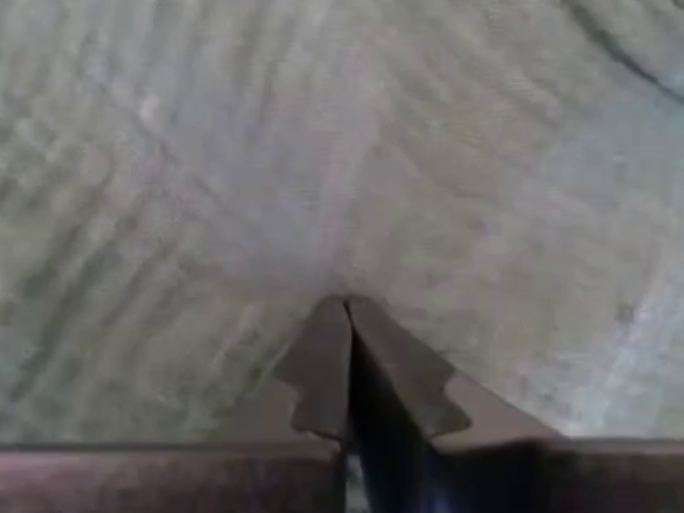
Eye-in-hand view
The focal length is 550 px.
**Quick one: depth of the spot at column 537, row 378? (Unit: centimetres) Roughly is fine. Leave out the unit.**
12

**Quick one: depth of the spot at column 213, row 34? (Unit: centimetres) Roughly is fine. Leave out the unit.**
8

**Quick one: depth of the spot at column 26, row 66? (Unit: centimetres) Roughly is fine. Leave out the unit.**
7

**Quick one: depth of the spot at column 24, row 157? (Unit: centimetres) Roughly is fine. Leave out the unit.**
8

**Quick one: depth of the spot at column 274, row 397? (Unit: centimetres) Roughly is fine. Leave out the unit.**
7

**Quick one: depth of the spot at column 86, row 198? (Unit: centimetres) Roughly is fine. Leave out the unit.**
8

